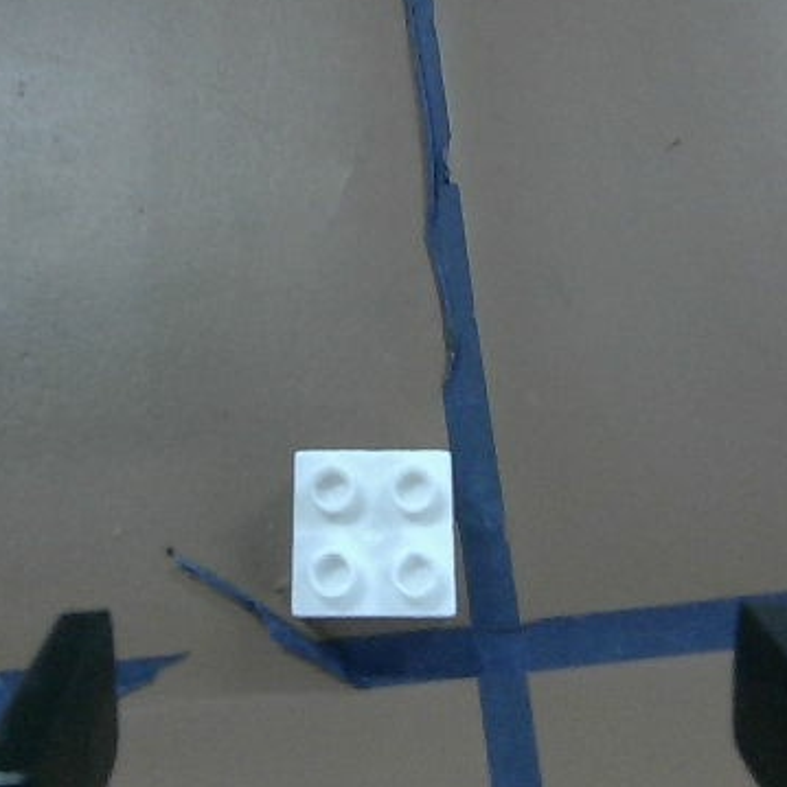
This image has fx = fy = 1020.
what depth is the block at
Approximately 20.0 cm.
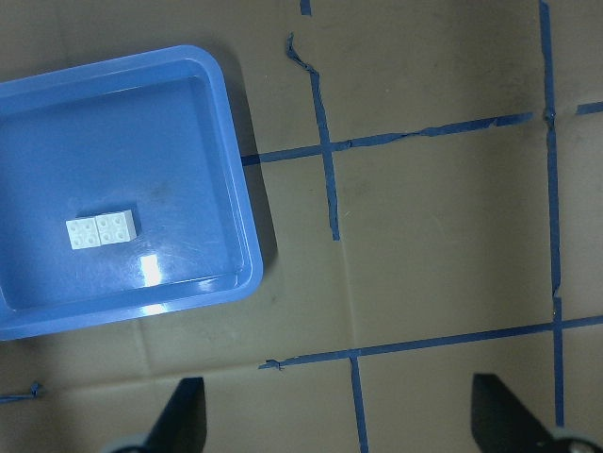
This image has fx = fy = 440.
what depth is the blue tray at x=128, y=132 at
Approximately 47.3 cm.
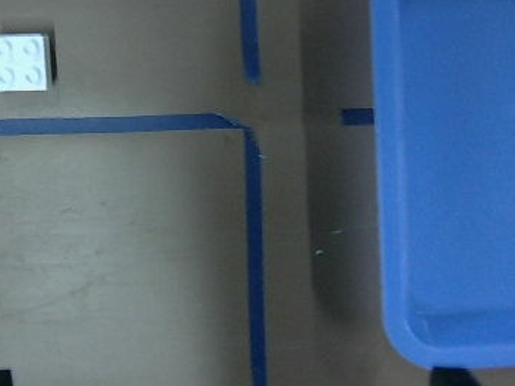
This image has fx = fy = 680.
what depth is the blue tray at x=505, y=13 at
Approximately 41.3 cm.
